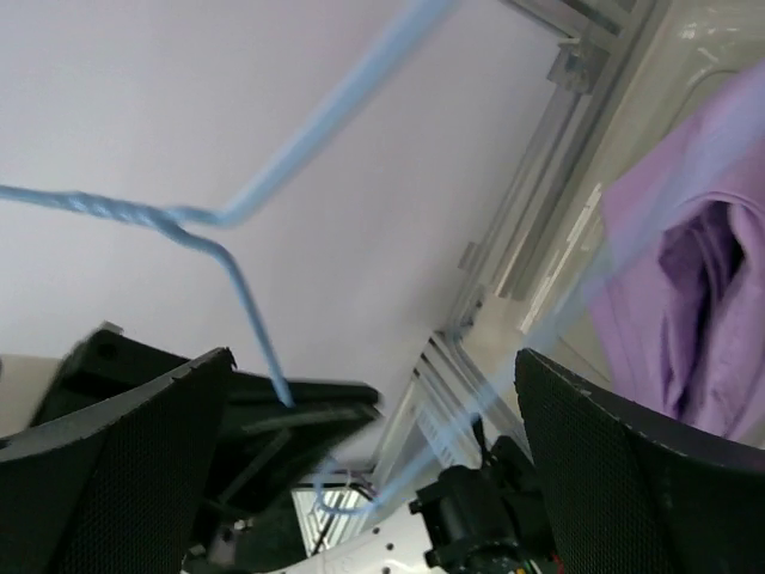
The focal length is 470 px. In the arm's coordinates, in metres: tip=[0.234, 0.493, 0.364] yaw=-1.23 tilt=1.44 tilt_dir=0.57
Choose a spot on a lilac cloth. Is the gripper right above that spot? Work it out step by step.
Lilac cloth: pixel (678, 319)
Spot straight below the gripper: (710, 413)
Error right in the image ≈ 0.007 m, after correcting for the viewing angle (in raw pixels, the point is left of the landing spot)
Error up in the image ≈ 0.046 m
Image right, in the arm's axes = (cos(yaw), sin(yaw)) = (cos(-1.23), sin(-1.23)) = (0.334, -0.942)
Image up, in the arm's axes = (-sin(yaw), cos(yaw)) = (0.942, 0.334)
Move = error right × image right + error up × image up = 0.007 × (0.334, -0.942) + 0.046 × (0.942, 0.334) = (0.046, 0.009) m
New position = tip + move = (0.234, 0.493) + (0.046, 0.009) = (0.280, 0.502) m
Distance to move = √(0.046² + 0.009²) = 0.047 m
Lined up (within 0.02 m)? 0.047 ≥ 0.02, so no
